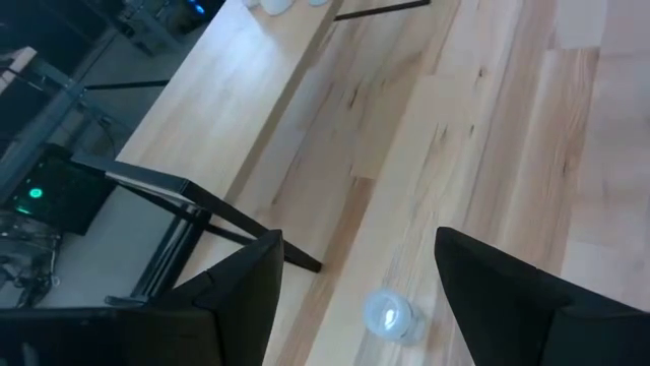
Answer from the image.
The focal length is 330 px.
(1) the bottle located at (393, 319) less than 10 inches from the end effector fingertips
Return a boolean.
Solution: True
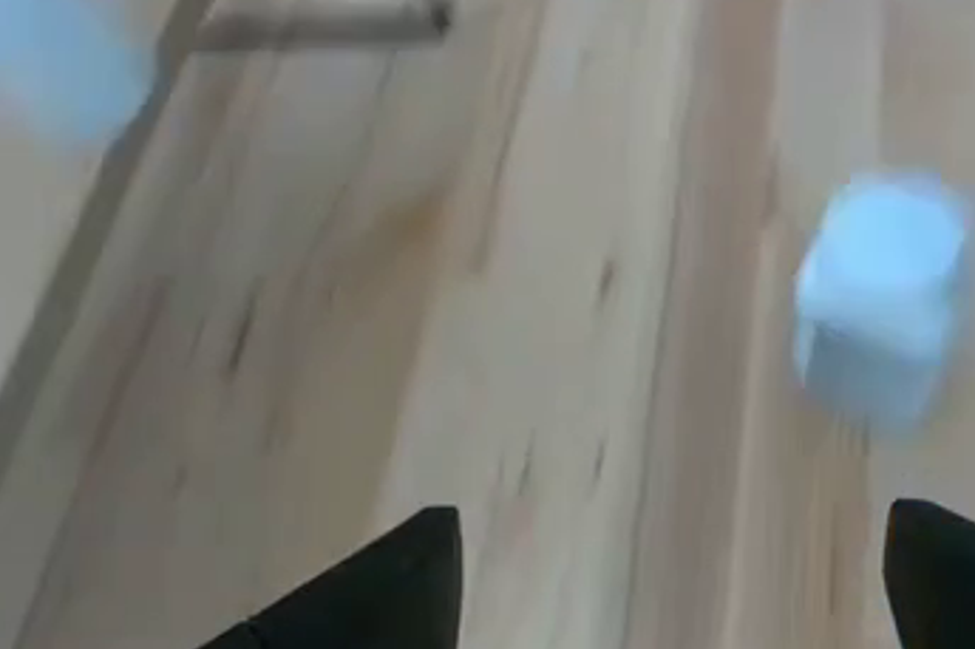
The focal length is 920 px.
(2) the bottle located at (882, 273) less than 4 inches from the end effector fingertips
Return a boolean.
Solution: False
